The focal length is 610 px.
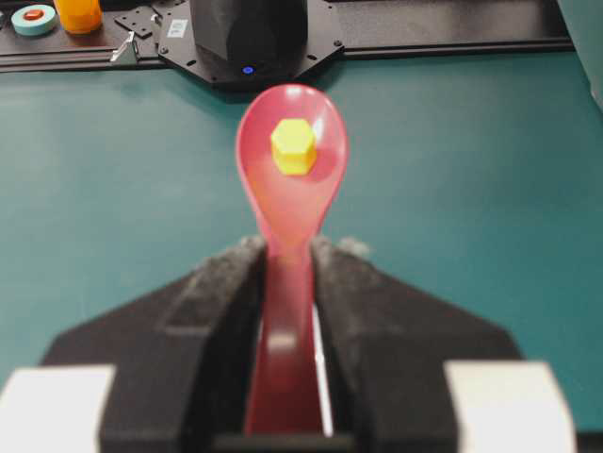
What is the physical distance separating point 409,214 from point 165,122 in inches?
10.17

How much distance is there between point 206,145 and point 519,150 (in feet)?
0.964

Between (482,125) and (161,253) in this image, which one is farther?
(482,125)

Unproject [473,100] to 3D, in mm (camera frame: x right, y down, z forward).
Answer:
(179, -138, 626)

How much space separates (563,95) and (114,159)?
45.5 centimetres

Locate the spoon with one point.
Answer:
(290, 180)

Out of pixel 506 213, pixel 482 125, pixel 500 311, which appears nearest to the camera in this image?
pixel 500 311

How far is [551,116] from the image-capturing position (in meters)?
0.607

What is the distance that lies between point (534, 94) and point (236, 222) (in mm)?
345

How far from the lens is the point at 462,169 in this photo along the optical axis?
557mm

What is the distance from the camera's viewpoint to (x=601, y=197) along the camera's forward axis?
0.531 metres

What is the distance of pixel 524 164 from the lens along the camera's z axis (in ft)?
1.837

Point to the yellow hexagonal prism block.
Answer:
(294, 145)

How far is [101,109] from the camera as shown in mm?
617

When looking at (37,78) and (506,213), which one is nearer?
(506,213)

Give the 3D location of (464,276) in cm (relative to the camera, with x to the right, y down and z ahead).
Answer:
(13.0, 3.2, 47.8)

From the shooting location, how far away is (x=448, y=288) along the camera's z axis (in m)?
0.471

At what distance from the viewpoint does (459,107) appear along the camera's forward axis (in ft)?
2.028

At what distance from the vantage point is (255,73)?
0.619 m
